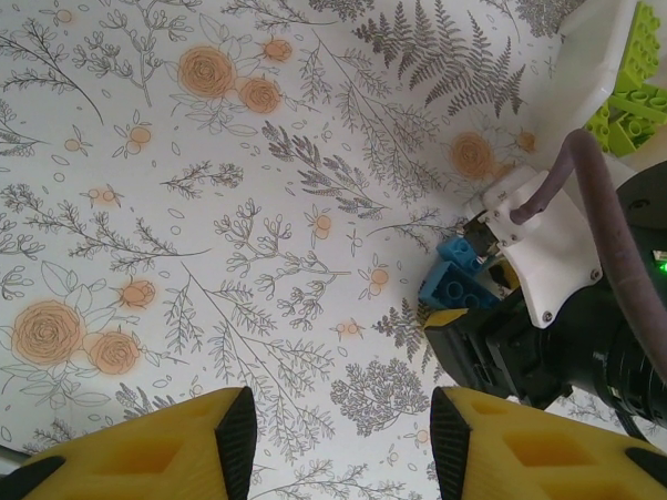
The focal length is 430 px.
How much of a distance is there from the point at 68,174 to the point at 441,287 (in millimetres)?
268

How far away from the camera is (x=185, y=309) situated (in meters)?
0.288

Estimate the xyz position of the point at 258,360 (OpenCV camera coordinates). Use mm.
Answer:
(-51, 76, 295)

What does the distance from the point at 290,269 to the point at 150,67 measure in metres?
0.172

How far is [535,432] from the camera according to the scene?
0.069 m

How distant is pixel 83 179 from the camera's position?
28.1cm

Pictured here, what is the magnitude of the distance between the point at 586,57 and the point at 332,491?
1.246ft

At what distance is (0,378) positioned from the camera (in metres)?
0.258

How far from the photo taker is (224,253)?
29.8 cm

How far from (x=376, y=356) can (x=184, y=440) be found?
0.848ft

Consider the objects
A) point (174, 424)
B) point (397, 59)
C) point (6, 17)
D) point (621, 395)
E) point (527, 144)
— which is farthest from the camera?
point (527, 144)

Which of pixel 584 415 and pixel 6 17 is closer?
pixel 6 17

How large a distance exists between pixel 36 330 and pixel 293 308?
161 millimetres

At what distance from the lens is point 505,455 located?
0.204 ft

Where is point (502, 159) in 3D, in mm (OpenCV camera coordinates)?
(143, -77, 362)

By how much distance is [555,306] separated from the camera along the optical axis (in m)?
0.225

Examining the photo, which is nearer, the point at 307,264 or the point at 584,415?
the point at 307,264

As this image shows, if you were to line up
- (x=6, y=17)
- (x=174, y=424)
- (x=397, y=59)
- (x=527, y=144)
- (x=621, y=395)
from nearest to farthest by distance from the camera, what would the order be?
(x=174, y=424), (x=621, y=395), (x=6, y=17), (x=397, y=59), (x=527, y=144)

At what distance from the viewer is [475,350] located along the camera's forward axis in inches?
9.82

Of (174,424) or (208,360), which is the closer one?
(174,424)

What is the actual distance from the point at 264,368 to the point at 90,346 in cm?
11.1

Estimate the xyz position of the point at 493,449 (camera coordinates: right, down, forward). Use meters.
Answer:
(0.024, 0.029, 0.063)

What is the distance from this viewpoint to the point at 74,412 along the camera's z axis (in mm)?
265
